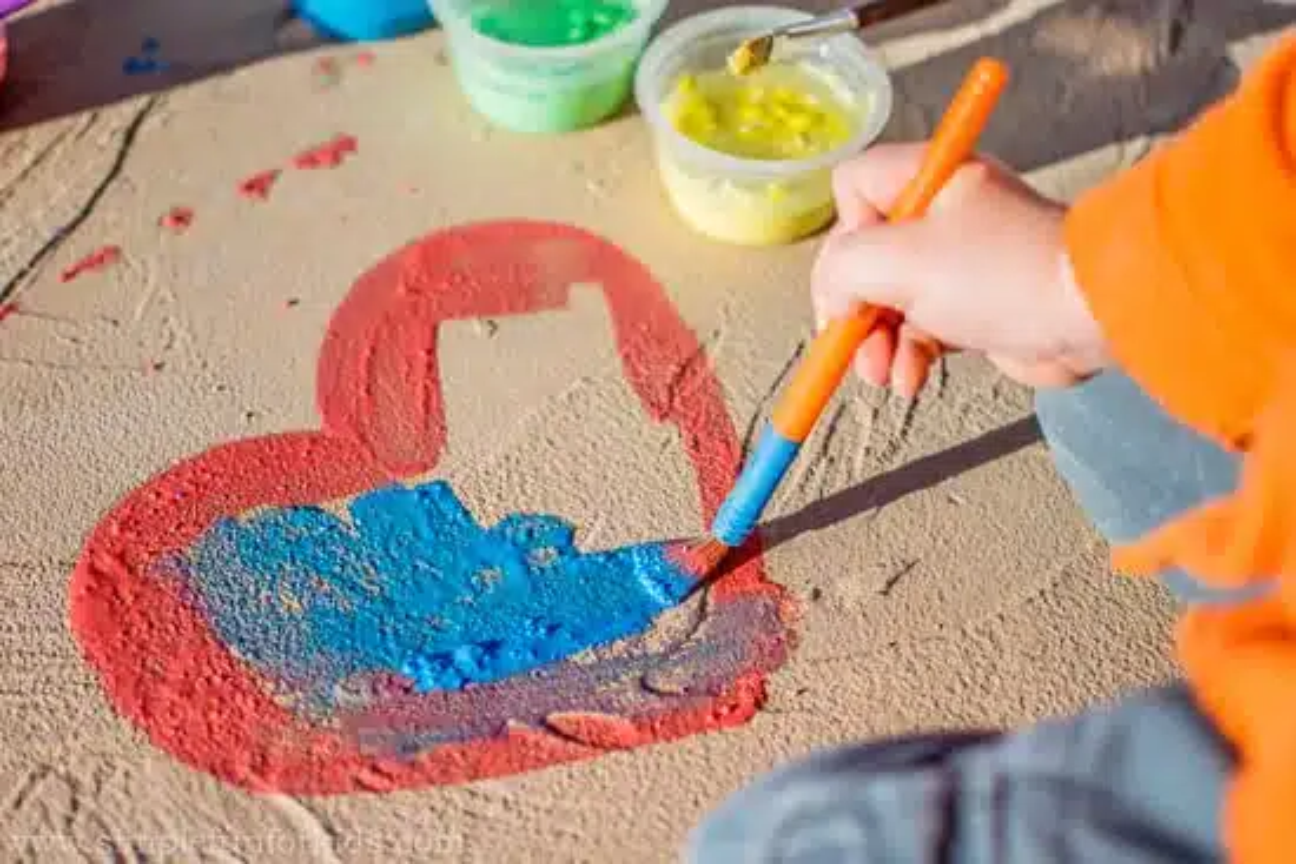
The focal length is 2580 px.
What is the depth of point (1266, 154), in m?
0.589
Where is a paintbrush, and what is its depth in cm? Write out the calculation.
Position in the image: (840, 335)
Opposite edges: (693, 589), (995, 62)
Span in the image = √((995 − 693)² + (589 − 62)²) = 607 px
True span ≈ 16.6 cm
Depth = focal length × true span ÷ span in the image = 2580 × 16.6 ÷ 607 = 70.6 cm
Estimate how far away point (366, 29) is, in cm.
94.0
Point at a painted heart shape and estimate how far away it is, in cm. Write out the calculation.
Position in the image: (298, 568)
Opposite edges: (93, 660), (736, 462)
Span in the image = √((736 − 93)² + (660 − 462)²) = 673 px
True span ≈ 20.0 cm
Depth = focal length × true span ÷ span in the image = 2580 × 20.0 ÷ 673 = 76.7 cm
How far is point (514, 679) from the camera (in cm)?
75.1
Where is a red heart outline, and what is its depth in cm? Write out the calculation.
Position in the image: (373, 455)
Opposite edges: (111, 695), (691, 335)
Span in the image = √((691 − 111)² + (695 − 335)²) = 683 px
True span ≈ 21.0 cm
Depth = focal length × true span ÷ span in the image = 2580 × 21.0 ÷ 683 = 79.3 cm
